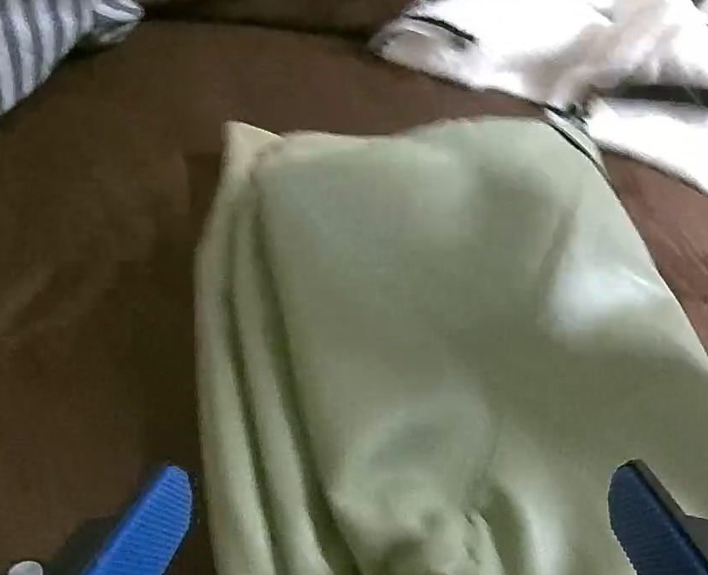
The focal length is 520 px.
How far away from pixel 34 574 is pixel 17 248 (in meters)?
0.22

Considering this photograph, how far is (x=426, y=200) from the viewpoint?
0.25 meters

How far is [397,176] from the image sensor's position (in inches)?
10.00

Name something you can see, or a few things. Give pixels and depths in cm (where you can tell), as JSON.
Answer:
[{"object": "folded pale green garment", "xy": [433, 370]}, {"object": "white garment", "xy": [603, 31], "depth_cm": 46.0}]

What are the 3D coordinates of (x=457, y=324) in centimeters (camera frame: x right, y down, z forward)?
(4.6, 1.6, 22.7)

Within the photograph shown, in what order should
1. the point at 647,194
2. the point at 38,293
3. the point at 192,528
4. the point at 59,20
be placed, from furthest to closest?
the point at 647,194 → the point at 59,20 → the point at 38,293 → the point at 192,528

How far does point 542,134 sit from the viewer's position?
302 mm

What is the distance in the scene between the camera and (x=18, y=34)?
259 millimetres

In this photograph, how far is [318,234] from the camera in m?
0.23

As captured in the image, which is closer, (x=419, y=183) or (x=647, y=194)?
(x=419, y=183)

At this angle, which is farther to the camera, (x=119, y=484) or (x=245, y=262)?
(x=245, y=262)

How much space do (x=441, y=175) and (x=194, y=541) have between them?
0.21 meters

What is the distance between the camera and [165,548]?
0.10 meters

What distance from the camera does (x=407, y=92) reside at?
17.01 inches

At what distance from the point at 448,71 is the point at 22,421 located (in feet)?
1.45

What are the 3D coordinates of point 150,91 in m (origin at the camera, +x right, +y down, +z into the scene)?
(-0.149, -0.144, 0.338)

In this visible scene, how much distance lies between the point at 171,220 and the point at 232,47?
0.666 feet

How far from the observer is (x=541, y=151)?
0.28 metres
